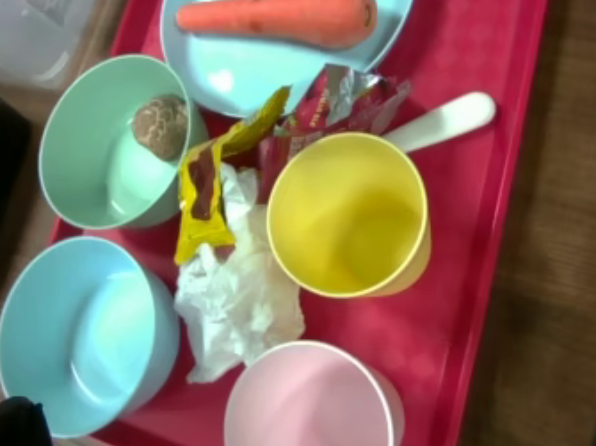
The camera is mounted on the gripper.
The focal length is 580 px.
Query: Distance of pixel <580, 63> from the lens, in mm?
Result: Estimated at 323 mm.
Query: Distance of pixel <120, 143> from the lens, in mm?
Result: Estimated at 426 mm.
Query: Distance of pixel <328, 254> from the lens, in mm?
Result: Estimated at 318 mm.
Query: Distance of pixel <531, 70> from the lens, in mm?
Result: Estimated at 317 mm.
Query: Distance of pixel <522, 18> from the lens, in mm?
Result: Estimated at 336 mm.
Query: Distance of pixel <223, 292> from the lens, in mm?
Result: Estimated at 309 mm.
